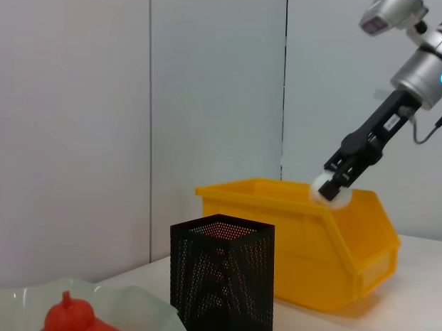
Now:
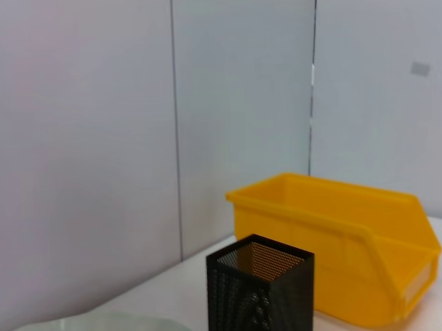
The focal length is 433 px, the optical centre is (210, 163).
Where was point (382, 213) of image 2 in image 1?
[344, 210]
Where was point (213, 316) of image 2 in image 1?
[176, 286]
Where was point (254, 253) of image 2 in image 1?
[218, 231]
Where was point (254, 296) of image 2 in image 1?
[215, 261]
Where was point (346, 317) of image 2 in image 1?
[308, 303]
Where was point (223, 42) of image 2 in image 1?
[198, 54]
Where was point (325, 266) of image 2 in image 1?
[288, 251]
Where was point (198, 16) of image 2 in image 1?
[175, 28]
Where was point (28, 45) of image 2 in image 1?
[12, 28]
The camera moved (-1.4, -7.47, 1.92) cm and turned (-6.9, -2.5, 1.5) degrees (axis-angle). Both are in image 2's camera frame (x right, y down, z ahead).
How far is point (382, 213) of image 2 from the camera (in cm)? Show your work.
Same point in image 1: (344, 210)
Lens distortion: small
Corrected for the turn = (344, 210) rotated by (6.9, 2.5, -1.5) degrees = (365, 154)
Shift in y = 154 - 213 = -59 px
Pixels from centre = 154 - 163 = -9 px
Depth = (focal length × move down - pixels from centre × move ahead) / shift = (433 × (-7.47) - (-9) × 1.92) / (-59) = (-3234.51 - (-17.28)) / (-59) = -3217.23 / (-59) = 54.5 cm
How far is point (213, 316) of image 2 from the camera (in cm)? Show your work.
Same point in image 1: (176, 286)
Lens distortion: small
Corrected for the turn = (176, 286) rotated by (6.9, 2.5, -1.5) degrees = (198, 232)
Shift in y = 232 - 316 = -84 px
Pixels from centre = 232 - 163 = 69 px
Depth = (focal length × move down - pixels from centre × move ahead) / shift = (433 × (-7.47) - 69 × 1.92) / (-84) = (-3234.51 - 132.48) / (-84) = -3366.99 / (-84) = 40.1 cm
